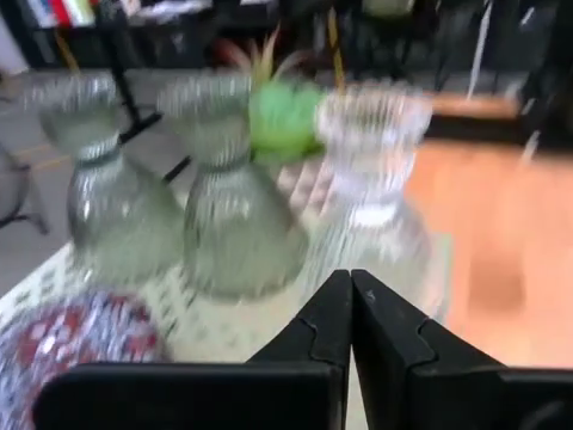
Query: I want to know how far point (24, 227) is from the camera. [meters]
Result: Roughly 2.136 m.
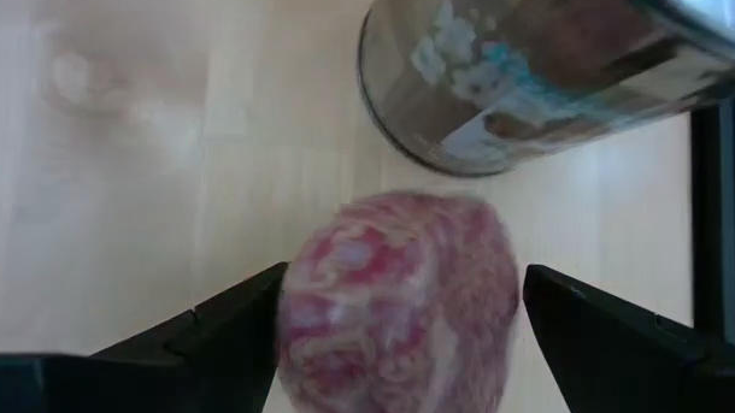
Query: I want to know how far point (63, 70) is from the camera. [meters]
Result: Roughly 0.114 m.
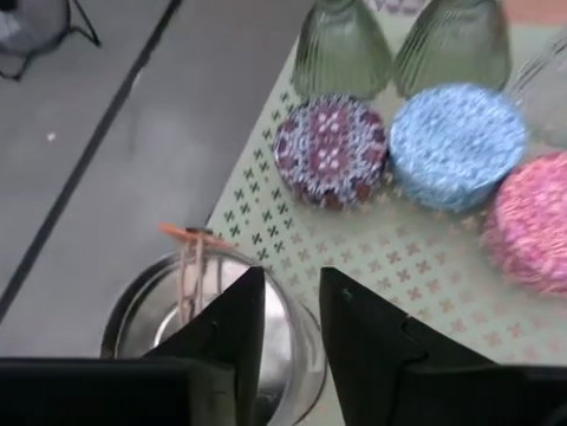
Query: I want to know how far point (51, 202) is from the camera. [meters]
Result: Roughly 1.637 m.
